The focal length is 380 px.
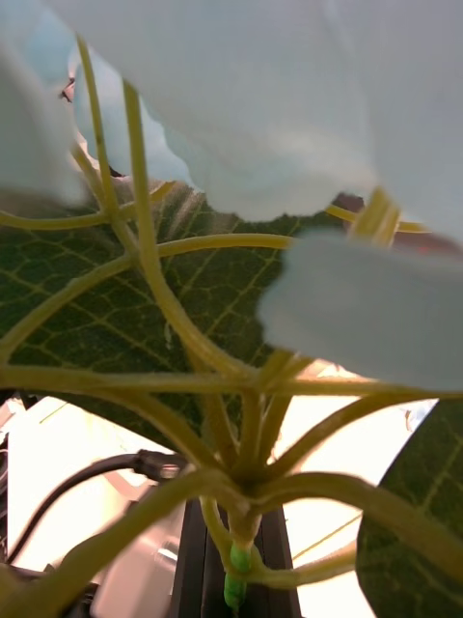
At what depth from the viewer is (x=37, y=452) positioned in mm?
737

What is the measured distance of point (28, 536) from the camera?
0.595m

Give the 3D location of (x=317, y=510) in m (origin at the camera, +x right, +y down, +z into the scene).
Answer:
(0.109, 0.238, 0.449)

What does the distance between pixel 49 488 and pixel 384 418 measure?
0.564m

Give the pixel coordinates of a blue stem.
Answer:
(242, 521)

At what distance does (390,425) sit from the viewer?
49.0 cm

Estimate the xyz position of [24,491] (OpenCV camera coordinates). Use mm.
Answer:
(-361, 325, 671)

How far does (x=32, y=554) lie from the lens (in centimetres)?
56.7

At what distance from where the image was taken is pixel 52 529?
1.922ft

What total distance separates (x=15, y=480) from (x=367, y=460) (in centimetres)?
63.1

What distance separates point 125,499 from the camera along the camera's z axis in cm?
57.0

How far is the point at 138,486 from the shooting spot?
0.530 meters

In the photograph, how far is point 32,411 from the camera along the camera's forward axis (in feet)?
2.785

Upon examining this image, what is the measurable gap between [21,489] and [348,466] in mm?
578
